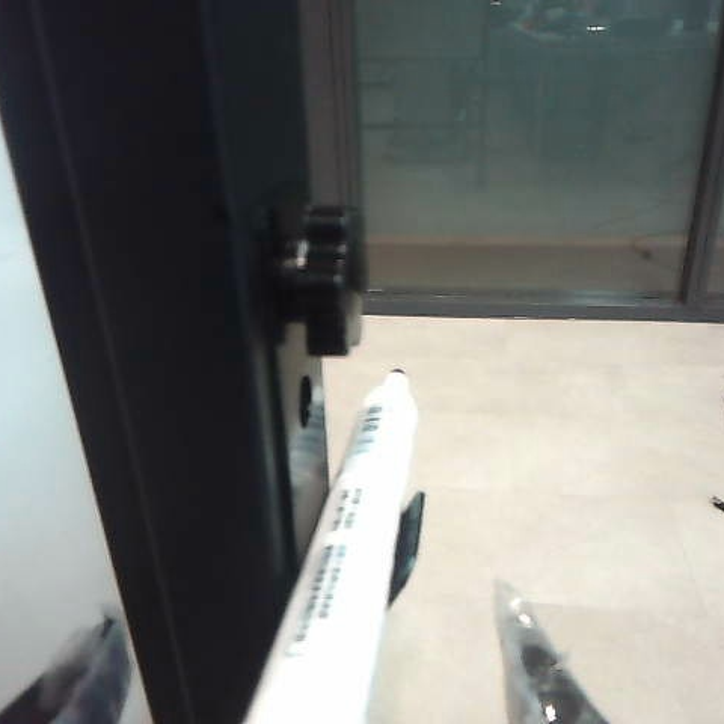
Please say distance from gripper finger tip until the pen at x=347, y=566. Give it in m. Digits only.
0.014
